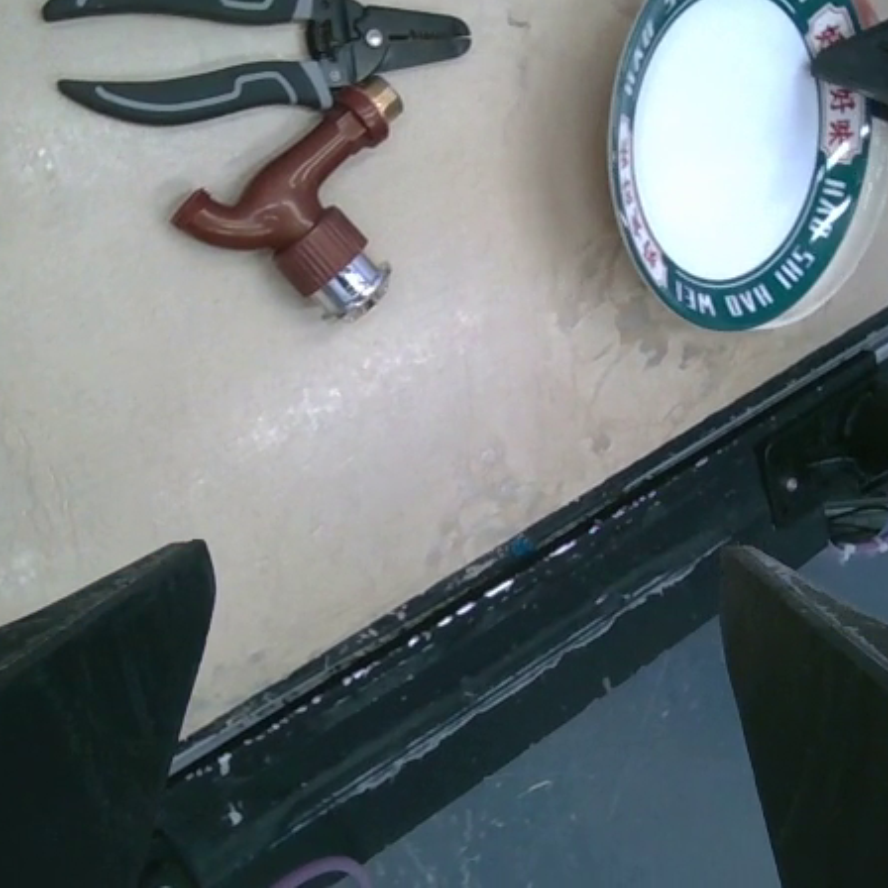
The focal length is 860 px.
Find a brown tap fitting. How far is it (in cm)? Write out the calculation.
Pixel: (280, 222)
Endpoints: (282, 153), (380, 295)
Size in the image = sqrt((380 - 282)^2 + (295 - 153)^2) = 173 px
True size ≈ 7.1 cm
Depth = focal length * true size / size in the image = 860 * 7.1 / 173 = 35.3 cm
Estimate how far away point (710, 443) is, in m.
0.55
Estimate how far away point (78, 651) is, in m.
0.10
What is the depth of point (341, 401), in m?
0.41
